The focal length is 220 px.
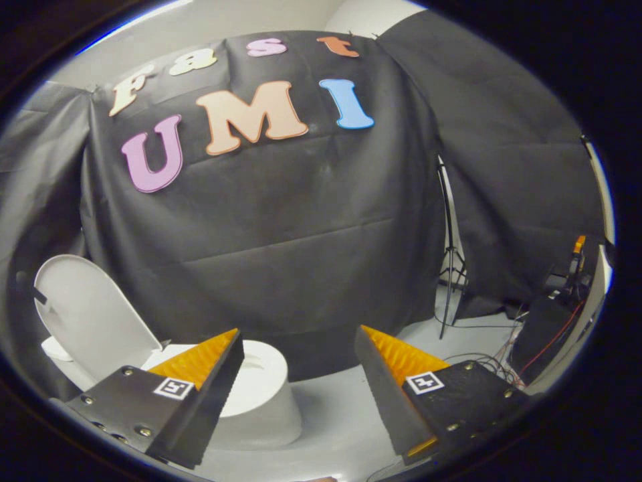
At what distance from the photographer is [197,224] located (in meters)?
0.69

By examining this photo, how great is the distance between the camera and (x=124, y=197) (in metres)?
0.63

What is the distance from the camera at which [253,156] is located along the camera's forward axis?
26.90 inches

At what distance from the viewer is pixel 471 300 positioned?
37.54 inches

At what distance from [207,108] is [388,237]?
901 mm

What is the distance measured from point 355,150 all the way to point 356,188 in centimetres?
17.2

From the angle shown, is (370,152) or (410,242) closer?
(370,152)

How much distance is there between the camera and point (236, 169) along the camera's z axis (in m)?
0.68

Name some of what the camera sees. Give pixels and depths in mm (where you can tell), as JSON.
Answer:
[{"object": "lid", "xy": [91, 315]}, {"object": "toilet", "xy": [260, 401]}, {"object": "seat", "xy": [260, 374], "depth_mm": 402}, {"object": "stand", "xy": [450, 260], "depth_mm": 953}, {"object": "pale floor", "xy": [334, 409], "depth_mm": 582}, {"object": "wall", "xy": [268, 233], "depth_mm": 735}]

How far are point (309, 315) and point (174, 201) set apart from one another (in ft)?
2.35

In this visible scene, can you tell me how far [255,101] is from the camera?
0.64 m

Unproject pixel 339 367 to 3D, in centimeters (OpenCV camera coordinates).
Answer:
(10.0, 65.5, 84.5)

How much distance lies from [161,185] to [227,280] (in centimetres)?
49.8

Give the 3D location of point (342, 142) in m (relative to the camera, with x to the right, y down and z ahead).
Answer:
(0.086, -0.417, 0.740)

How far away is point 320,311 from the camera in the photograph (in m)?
0.79

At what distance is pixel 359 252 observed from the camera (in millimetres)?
788

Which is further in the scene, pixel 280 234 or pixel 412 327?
pixel 412 327

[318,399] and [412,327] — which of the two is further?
[412,327]
